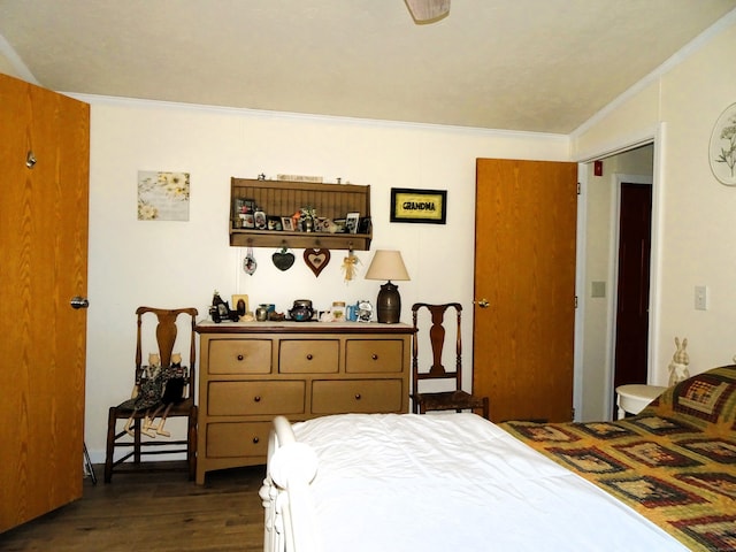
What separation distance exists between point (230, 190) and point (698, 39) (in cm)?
285

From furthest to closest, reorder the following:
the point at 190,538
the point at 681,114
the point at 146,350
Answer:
the point at 146,350 > the point at 681,114 > the point at 190,538

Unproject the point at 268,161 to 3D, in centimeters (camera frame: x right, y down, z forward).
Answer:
(-69, -79, 328)

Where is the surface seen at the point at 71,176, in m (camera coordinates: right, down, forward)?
(-1.53, -0.51, 2.45)

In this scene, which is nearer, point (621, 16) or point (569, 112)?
point (621, 16)

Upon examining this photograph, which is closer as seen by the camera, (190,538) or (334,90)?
(190,538)

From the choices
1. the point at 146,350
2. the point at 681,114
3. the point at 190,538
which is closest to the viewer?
the point at 190,538

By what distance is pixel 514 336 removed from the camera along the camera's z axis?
11.3ft

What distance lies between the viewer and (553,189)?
11.4 feet

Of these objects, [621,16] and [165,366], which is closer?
[621,16]

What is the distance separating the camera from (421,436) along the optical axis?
1485 millimetres

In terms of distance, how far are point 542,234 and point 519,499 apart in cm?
272

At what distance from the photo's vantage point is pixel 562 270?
351 centimetres

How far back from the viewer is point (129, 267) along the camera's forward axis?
313 centimetres

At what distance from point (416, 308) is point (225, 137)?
176 centimetres

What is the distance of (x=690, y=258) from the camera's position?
2566 mm

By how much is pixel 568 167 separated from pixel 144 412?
3.29m

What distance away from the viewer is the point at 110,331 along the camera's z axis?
312 cm

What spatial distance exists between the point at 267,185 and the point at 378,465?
2341mm

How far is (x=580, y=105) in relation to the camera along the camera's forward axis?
3.20 metres

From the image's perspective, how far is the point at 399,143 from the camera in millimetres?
3451

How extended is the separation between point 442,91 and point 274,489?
2.59 meters

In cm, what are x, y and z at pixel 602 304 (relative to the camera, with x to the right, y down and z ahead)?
(183, 22, 370)
